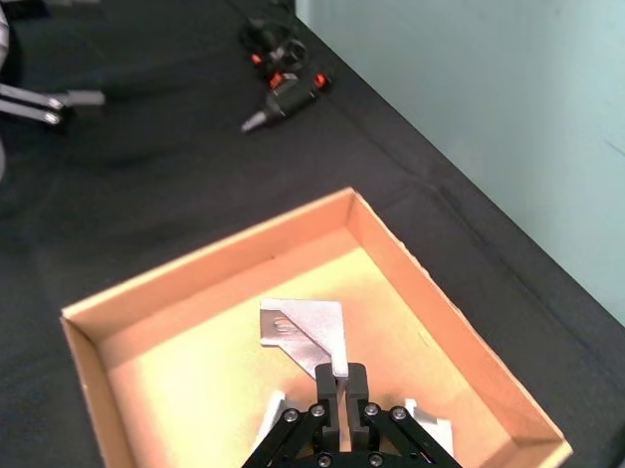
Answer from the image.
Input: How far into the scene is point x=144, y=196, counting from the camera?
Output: Looks like 31 cm.
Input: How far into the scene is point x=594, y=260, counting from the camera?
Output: Looks like 56 cm.
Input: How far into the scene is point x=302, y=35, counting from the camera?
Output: Looks like 45 cm.
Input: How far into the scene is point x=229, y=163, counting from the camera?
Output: Looks like 34 cm.
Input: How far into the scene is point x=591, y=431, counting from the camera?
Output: Looks like 24 cm.
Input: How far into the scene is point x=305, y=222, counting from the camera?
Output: Looks like 28 cm.
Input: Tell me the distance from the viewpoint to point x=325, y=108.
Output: That's 40 cm.
